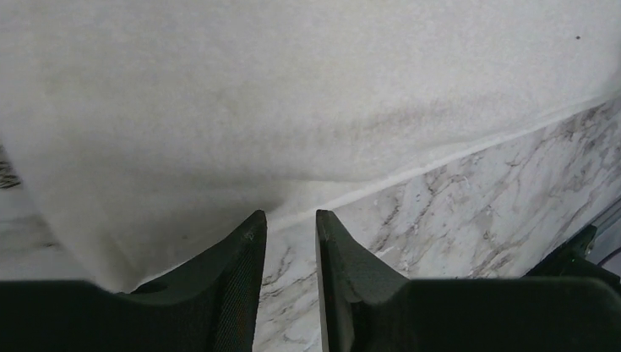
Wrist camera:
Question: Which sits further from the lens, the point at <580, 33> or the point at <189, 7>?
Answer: point at <580, 33>

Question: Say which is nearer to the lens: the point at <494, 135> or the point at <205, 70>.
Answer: point at <205, 70>

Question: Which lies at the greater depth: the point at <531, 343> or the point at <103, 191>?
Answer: point at <103, 191>

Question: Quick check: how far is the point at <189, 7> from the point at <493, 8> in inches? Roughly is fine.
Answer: 6

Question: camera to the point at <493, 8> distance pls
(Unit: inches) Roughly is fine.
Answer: 8

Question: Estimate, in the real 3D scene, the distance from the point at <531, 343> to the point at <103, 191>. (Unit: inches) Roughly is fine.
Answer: 5

